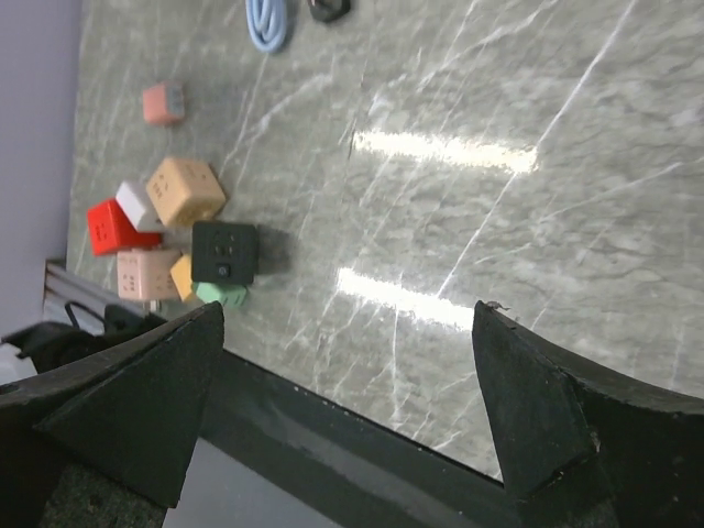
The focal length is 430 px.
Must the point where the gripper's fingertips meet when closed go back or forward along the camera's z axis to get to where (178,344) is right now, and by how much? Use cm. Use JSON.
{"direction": "back", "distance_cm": 3.3}

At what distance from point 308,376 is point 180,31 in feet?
1.431

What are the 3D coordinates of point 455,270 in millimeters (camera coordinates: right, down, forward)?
(79, 7, 360)

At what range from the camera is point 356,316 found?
41.2 cm

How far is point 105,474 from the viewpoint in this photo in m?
0.083

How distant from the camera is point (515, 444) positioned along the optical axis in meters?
0.107

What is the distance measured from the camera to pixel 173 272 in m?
0.506

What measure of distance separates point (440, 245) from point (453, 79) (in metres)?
0.136

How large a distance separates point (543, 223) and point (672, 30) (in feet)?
0.475

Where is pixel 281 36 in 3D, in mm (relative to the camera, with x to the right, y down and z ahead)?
(-79, -225, 429)

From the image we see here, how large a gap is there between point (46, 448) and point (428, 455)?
1.178 feet

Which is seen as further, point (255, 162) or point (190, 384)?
point (255, 162)

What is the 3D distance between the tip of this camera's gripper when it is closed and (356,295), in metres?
0.262

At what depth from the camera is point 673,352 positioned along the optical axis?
11.25 inches

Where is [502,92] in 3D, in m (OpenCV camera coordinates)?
(0.110, -0.131, 0.333)

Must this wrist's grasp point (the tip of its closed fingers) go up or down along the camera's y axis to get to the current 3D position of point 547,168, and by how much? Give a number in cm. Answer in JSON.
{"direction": "up", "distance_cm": 8.7}

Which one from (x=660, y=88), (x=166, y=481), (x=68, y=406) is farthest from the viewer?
(x=660, y=88)

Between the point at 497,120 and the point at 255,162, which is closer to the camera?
the point at 497,120

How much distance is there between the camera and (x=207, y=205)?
18.60 inches

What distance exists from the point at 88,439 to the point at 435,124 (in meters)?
0.339

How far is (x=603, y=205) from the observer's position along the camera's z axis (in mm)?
302

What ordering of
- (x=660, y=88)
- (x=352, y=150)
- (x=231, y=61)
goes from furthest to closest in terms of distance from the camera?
(x=231, y=61)
(x=352, y=150)
(x=660, y=88)

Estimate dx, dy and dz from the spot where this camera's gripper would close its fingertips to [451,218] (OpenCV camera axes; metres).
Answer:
(0.081, -0.055, 0.210)

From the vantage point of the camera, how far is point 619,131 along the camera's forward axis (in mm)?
295

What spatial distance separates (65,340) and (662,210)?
1.837 feet

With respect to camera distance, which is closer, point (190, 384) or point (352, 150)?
point (190, 384)

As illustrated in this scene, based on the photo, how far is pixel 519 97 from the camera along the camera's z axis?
0.326 metres
